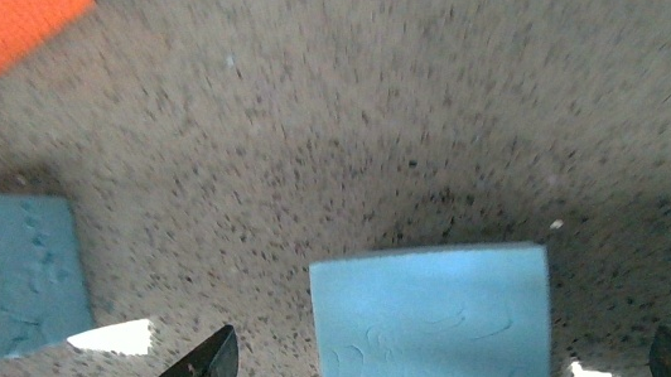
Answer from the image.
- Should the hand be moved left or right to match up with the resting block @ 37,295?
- left
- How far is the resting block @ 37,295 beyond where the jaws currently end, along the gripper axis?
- roughly 73 mm
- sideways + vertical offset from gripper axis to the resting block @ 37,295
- left: 142 mm; down: 46 mm
